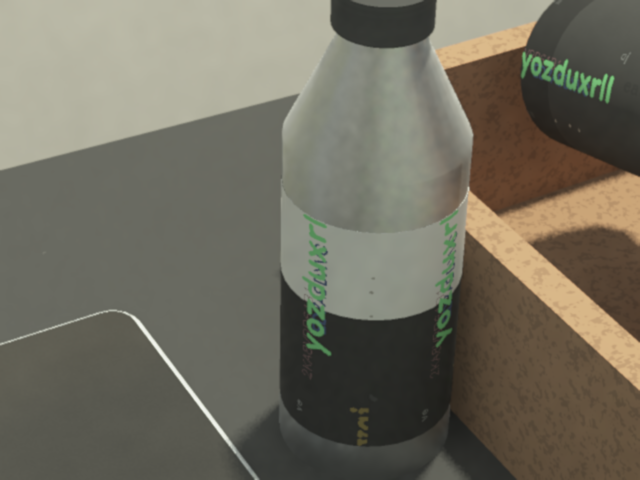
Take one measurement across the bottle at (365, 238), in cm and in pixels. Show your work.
True span ~ 5.5 cm
Edges: (281, 237), (463, 241)
Span in the image = sqrt((463 - 281)**2 + (241 - 237)**2) = 182 px
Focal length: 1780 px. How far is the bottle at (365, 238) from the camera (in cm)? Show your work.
Distance = focal length * true span / span in the image = 1780 * 5.5 / 182 = 53.8 cm
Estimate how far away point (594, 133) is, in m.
0.592
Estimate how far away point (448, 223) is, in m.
0.526
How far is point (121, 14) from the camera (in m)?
1.138
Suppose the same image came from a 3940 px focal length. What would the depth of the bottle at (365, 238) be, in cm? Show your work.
Distance = focal length * true span / span in the image = 3940 * 5.5 / 182 = 119.1 cm
